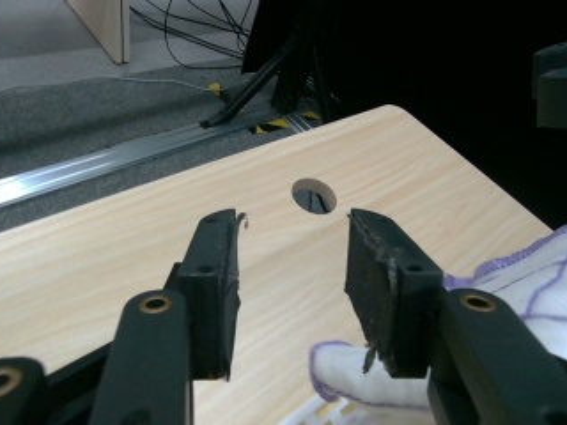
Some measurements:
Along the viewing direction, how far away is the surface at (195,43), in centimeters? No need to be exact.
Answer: about 168 centimeters
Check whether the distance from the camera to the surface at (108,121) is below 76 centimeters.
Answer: no
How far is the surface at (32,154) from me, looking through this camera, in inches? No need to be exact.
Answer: about 42 inches
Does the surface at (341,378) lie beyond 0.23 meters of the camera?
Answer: no
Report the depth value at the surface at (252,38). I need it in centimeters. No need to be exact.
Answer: about 129 centimeters
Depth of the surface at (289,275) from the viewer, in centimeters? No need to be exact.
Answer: about 33 centimeters
